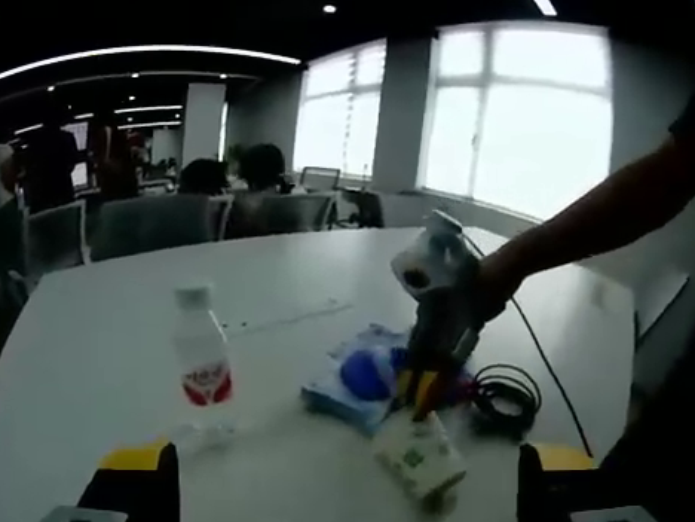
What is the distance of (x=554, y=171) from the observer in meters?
1.890

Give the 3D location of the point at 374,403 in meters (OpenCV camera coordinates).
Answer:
(0.031, 0.168, 0.345)

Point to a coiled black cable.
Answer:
(504,400)

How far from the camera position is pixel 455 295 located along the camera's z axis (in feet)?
0.978

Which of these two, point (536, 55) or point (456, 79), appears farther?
point (456, 79)

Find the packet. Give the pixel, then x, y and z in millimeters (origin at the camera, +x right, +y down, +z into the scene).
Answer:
(421, 461), at (68, 188, 247)

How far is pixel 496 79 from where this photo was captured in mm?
2089

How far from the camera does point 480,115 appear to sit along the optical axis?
230.4 centimetres

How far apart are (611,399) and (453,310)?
352 mm

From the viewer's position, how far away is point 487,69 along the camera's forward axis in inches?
83.70

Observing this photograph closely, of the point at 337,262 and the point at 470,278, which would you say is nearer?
the point at 470,278

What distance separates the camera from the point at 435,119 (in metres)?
2.695

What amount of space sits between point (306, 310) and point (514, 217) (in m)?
2.154

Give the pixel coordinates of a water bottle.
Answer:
(201, 362)

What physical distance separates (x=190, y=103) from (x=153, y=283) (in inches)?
206.29

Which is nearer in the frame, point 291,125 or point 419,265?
point 419,265

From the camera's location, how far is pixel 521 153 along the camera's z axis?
2088mm

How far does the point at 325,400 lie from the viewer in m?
0.354

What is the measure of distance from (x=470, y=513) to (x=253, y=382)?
12.20 inches

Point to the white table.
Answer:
(82, 353)

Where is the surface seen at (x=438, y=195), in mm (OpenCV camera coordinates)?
(821, -609, 2754)
